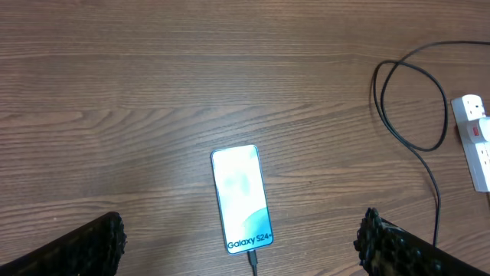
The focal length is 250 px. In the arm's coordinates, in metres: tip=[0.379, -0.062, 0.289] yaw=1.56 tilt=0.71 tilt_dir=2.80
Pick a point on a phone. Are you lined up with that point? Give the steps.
Phone: pixel (239, 179)
Going straight down, the gripper lands at: (192, 199)
Gap right in the picture ≈ 0.070 m
Gap up in the picture ≈ 0.030 m
Picture right, in the arm's axes = (cos(yaw), sin(yaw)) = (cos(1.56), sin(1.56)) = (0.011, 1.000)
Picture up, in the arm's axes = (-sin(yaw), cos(yaw)) = (-1.000, 0.011)
Move = gap right · picture right + gap up · picture up = 0.070 · (0.011, 1.000) + 0.030 · (-1.000, 0.011) = (-0.029, 0.070) m
Target = tip + move = (0.379, -0.062) + (-0.029, 0.070) = (0.350, 0.008) m
Length of the move = √((-0.029)² + 0.070²) = 0.076 m
Lined up (within 0.02 m)? 0.076 ≥ 0.02, so no
